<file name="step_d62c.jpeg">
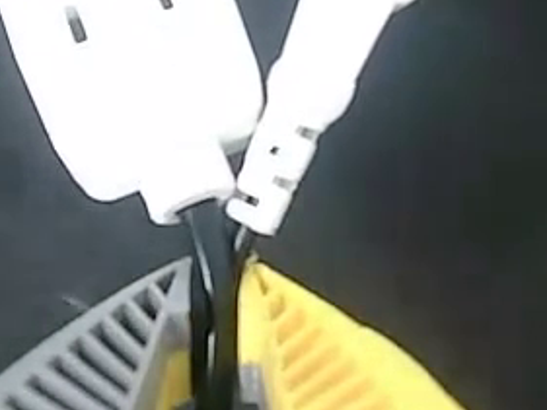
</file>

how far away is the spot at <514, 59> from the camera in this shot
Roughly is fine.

23 centimetres

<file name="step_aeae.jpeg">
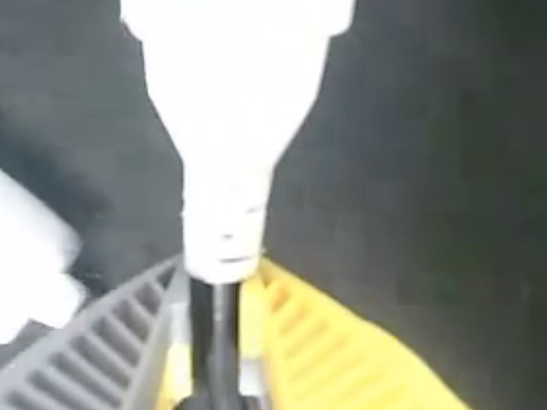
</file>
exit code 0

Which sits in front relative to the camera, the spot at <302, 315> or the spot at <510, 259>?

the spot at <302, 315>

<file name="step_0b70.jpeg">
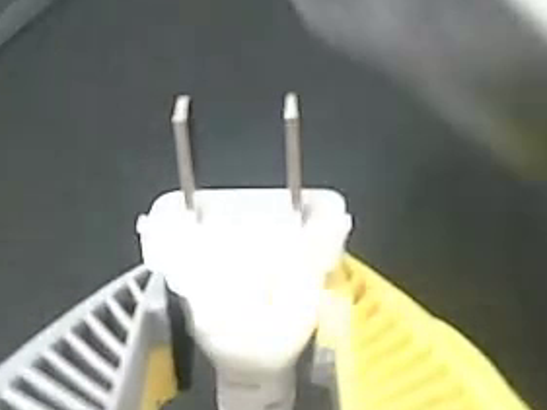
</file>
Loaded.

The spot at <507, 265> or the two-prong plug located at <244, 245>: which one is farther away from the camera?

the spot at <507, 265>

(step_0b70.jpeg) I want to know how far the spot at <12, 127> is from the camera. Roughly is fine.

32 centimetres

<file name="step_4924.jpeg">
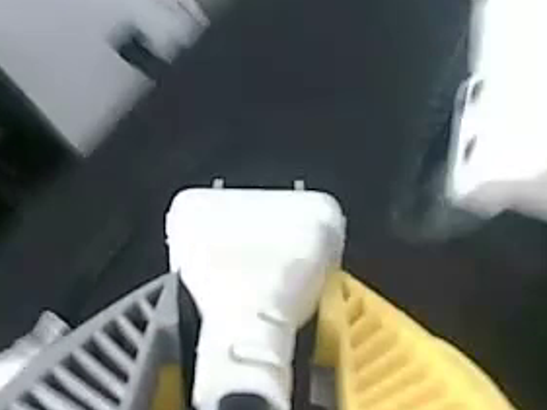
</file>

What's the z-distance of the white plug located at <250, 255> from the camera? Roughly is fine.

12 centimetres

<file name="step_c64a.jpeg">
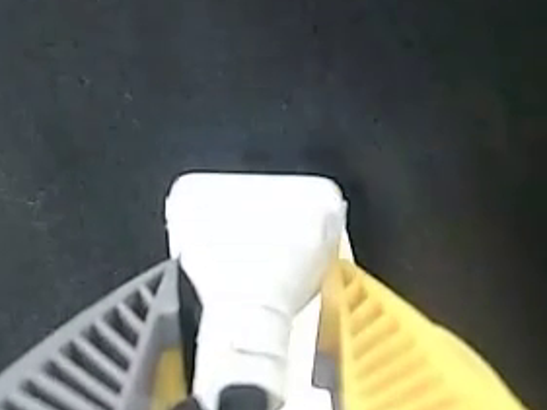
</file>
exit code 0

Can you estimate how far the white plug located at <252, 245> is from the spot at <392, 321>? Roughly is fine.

2 centimetres

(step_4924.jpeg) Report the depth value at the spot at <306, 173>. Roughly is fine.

39 centimetres

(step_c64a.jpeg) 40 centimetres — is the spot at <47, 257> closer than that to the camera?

yep

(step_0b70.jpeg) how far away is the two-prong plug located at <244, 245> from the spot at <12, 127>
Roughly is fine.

23 centimetres

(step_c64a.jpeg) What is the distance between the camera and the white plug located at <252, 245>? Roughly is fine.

12 centimetres

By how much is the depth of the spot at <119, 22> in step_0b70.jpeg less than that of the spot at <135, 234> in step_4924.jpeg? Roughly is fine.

9 centimetres

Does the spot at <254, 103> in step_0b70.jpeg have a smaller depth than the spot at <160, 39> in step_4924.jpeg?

yep

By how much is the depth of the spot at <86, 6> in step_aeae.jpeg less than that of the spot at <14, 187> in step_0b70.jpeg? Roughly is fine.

12 centimetres

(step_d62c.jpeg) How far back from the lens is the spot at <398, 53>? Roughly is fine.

23 centimetres

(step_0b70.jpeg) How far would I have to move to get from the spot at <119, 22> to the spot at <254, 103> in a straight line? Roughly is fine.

8 centimetres

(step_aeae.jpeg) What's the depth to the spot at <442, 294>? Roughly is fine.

22 centimetres

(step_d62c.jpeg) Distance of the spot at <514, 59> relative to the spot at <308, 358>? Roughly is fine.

14 centimetres

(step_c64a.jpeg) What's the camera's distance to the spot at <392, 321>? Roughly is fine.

11 centimetres

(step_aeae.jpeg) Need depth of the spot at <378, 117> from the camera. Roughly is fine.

20 centimetres

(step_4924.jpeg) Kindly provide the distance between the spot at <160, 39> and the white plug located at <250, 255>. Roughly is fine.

170 centimetres

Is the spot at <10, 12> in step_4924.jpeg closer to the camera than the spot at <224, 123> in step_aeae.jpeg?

nope

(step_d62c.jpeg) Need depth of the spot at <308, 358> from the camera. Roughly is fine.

11 centimetres

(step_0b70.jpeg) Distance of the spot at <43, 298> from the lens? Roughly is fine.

28 centimetres

